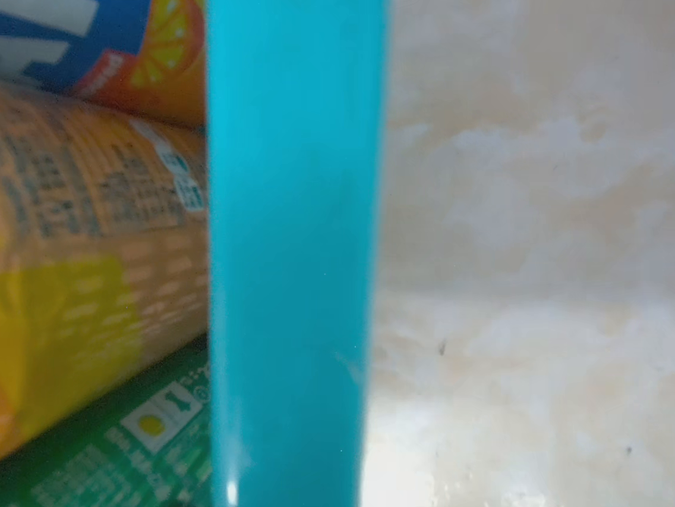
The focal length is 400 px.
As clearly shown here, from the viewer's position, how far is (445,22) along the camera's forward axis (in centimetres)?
12.6

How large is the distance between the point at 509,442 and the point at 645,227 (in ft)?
0.23

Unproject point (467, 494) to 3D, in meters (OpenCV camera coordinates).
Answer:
(0.043, 0.078, 0.146)

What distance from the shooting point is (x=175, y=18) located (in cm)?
7.6

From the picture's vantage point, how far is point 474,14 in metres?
0.12

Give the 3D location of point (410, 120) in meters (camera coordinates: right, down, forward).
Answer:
(0.022, -0.039, 0.132)

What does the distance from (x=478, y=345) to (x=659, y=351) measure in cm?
4.6

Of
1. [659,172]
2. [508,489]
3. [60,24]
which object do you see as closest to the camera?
[60,24]

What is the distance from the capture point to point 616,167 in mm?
123

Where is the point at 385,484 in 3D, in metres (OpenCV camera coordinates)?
(0.016, 0.080, 0.152)

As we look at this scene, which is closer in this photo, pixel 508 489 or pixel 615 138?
pixel 615 138

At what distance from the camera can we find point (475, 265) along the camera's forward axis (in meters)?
0.13

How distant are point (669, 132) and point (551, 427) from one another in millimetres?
84

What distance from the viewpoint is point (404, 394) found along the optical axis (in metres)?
0.15

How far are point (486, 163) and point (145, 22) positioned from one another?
0.329ft

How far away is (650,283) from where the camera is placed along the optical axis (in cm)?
12.6

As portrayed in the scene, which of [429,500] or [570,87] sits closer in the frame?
[570,87]

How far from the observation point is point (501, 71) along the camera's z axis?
0.12 m

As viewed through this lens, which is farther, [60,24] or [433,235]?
[433,235]

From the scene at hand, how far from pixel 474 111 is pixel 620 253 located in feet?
0.18

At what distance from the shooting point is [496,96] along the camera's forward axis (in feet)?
0.41

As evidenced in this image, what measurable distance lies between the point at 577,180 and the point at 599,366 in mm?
51

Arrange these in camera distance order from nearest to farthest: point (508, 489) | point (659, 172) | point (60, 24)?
point (60, 24)
point (659, 172)
point (508, 489)
